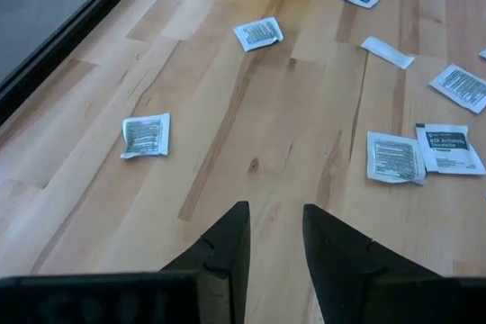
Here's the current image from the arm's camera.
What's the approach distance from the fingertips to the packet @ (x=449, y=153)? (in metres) 0.158 m
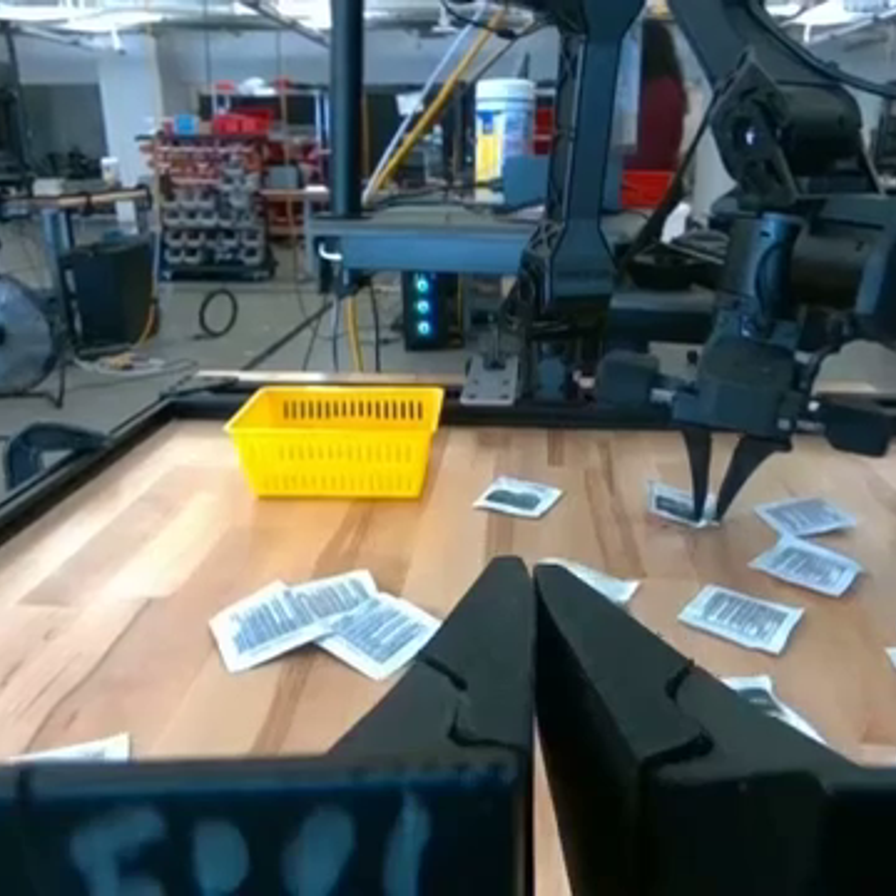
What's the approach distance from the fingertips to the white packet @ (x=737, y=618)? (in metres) 0.284 m
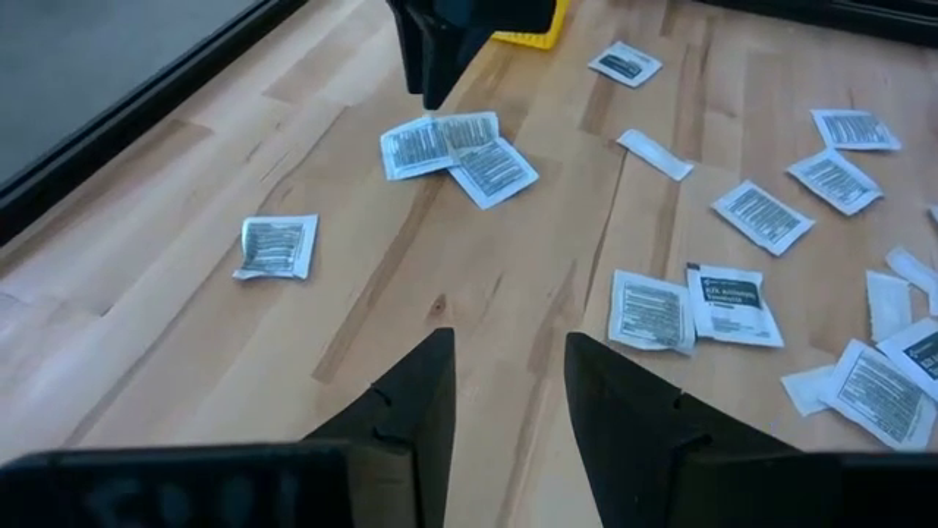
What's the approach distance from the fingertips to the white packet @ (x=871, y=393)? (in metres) 0.127 m
